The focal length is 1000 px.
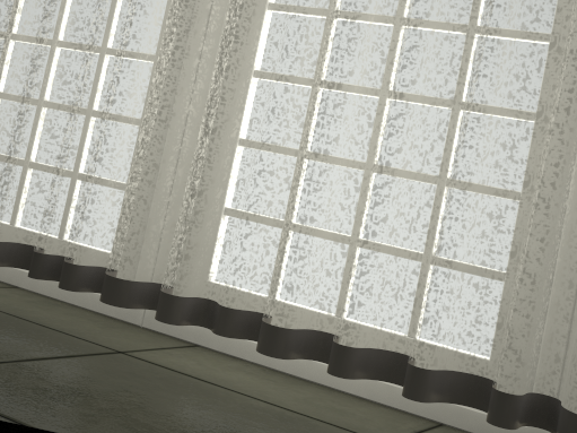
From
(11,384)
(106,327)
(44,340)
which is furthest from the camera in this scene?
(106,327)

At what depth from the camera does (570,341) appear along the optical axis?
68.5 inches

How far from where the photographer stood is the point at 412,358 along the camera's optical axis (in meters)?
1.78

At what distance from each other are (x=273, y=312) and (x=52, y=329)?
0.59 meters

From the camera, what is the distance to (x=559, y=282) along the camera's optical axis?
68.9 inches

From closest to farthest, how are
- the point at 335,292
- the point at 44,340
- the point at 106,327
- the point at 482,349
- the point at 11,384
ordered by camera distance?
the point at 11,384, the point at 482,349, the point at 335,292, the point at 44,340, the point at 106,327

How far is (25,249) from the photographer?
233cm

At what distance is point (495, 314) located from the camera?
181cm

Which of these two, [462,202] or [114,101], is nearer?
[462,202]

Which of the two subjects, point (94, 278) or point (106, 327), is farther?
point (106, 327)

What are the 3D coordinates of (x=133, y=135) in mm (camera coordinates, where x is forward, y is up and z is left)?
(2193, 179, 341)

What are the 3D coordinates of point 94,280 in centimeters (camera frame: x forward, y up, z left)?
(220, -14, 42)

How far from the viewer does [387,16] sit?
1.93m

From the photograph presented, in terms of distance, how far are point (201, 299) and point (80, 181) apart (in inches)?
16.5

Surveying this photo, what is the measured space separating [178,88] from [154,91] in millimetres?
55

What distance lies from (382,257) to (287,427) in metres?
0.34

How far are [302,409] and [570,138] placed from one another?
2.40 ft

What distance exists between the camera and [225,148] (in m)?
2.01

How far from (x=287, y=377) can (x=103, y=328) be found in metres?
0.45

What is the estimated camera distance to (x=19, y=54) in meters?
2.34

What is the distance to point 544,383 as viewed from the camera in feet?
5.78

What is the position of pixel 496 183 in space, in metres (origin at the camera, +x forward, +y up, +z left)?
(1.80, 0.06, -0.37)

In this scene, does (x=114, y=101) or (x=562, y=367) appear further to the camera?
(x=114, y=101)
